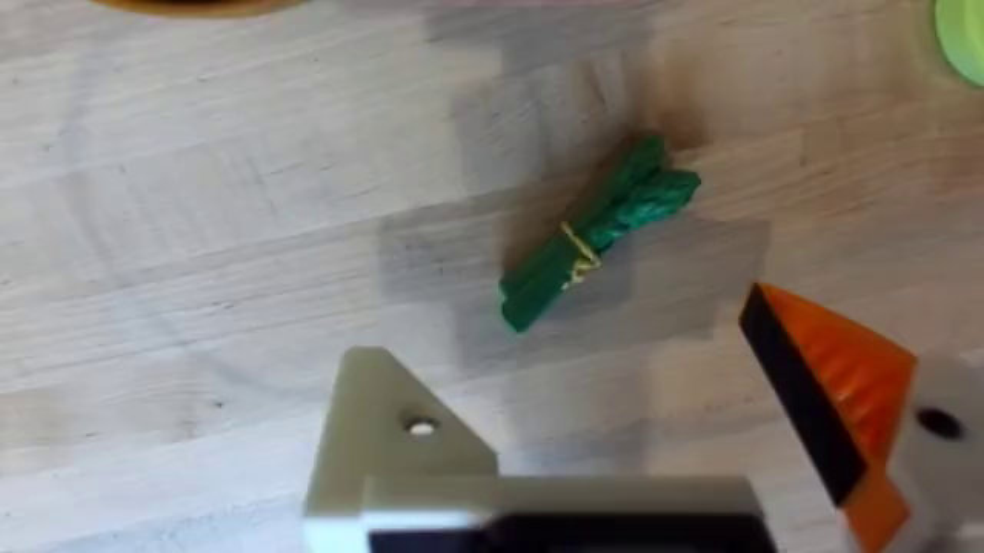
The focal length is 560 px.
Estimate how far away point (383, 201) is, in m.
0.246
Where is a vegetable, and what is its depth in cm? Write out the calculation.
Pixel: (597, 232)
Endpoints: (501, 314), (669, 168)
Size in the image = √((669 − 501)² + (314 − 168)²) = 223 px
Actual size ≈ 9.1 cm
Depth = focal length × actual size / size in the image = 560 × 9.1 / 223 = 22.9 cm
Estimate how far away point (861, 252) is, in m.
0.267
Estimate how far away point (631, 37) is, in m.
0.228
